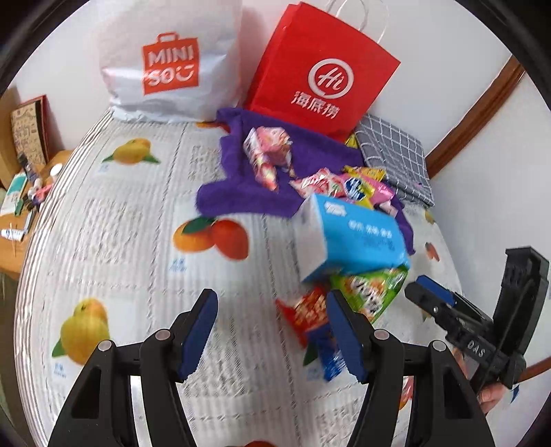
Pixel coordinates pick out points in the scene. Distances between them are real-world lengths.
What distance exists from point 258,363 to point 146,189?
22.7 cm

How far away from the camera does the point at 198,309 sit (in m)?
0.091

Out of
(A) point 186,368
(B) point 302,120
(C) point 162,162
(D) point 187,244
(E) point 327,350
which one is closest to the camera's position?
(A) point 186,368

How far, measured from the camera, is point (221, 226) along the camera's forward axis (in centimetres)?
23.5

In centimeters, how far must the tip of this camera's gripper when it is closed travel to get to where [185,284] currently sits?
9.8

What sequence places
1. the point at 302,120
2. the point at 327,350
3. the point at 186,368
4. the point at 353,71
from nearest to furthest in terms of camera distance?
the point at 186,368
the point at 327,350
the point at 353,71
the point at 302,120

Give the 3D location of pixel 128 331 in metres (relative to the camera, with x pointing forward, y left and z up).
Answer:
(0.141, 0.124, -0.081)

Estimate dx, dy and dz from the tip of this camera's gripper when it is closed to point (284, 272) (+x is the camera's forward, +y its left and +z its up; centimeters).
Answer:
(10.5, -1.6, -0.3)

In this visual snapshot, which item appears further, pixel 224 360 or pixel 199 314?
pixel 224 360

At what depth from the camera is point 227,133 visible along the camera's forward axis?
1.085ft

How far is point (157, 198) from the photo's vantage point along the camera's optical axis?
0.219 m

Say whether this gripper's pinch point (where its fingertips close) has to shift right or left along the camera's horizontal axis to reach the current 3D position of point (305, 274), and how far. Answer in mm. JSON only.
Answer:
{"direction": "right", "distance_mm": 38}

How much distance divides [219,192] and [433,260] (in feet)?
1.596

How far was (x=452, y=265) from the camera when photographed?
1.397 ft

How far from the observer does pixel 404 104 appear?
1.399 feet

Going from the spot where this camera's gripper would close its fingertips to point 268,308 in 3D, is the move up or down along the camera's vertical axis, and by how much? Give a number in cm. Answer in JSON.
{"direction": "down", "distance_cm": 3.5}

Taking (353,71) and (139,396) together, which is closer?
(139,396)

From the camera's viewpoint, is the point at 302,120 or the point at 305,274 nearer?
the point at 305,274

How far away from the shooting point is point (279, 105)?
33.8 cm

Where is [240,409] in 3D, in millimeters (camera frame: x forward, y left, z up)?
(140, 27, -150)

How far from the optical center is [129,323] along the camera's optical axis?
0.144 metres

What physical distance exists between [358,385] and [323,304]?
11.5cm

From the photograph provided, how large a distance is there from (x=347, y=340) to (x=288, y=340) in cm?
13.1

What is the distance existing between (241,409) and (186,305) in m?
0.109

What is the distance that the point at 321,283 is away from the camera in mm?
237

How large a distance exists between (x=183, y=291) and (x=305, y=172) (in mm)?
271

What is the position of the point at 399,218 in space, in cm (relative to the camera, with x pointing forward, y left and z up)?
(35.7, -25.0, 4.0)
